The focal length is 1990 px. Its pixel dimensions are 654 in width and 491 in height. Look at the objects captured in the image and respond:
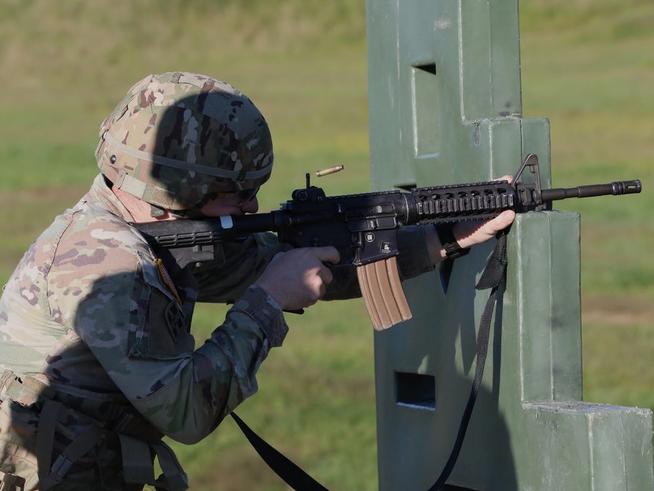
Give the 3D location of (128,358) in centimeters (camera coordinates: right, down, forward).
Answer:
(-56, 32, 560)

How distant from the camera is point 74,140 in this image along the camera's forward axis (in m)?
37.6

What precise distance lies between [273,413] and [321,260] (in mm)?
7317

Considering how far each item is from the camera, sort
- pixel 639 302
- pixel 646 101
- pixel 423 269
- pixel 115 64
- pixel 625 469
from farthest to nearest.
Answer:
pixel 115 64, pixel 646 101, pixel 639 302, pixel 423 269, pixel 625 469

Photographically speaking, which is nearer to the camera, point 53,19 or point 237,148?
point 237,148

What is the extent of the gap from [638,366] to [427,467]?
7957mm

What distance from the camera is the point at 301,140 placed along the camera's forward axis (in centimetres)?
3747

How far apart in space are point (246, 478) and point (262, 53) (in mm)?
45052

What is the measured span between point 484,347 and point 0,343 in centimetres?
157

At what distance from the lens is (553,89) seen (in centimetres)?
4063

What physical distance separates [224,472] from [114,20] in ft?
149

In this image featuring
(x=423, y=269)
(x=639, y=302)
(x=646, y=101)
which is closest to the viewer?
(x=423, y=269)

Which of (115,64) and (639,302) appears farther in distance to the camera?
(115,64)

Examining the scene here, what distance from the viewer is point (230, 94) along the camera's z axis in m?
6.41

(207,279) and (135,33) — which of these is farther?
(135,33)

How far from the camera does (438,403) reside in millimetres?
7520

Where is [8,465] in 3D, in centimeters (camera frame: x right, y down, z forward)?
(-95, 66, 595)

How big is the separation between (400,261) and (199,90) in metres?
1.28

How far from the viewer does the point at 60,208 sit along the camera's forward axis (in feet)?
92.8

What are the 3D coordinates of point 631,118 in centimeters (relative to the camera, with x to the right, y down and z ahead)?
(565, -236, 3694)

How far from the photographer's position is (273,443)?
1294 cm

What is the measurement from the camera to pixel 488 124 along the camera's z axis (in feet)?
21.5

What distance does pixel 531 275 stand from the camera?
6317 millimetres
